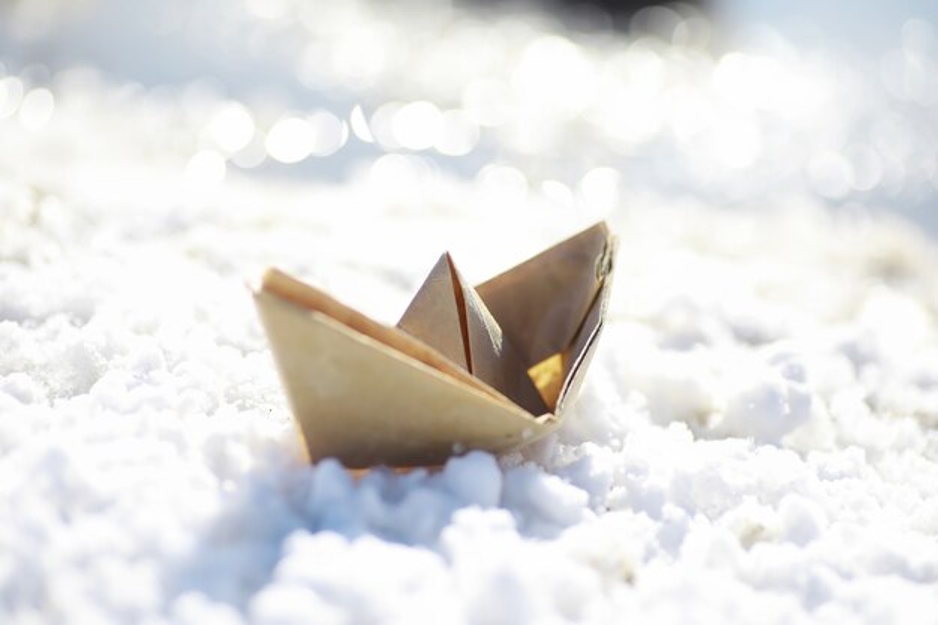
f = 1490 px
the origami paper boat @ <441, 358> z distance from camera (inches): 22
